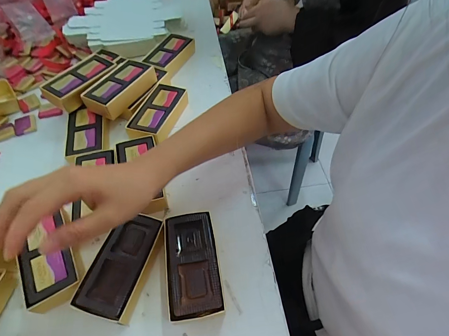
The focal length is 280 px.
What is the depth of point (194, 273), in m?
0.305
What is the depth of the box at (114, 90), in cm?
45.7
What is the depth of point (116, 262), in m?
0.307
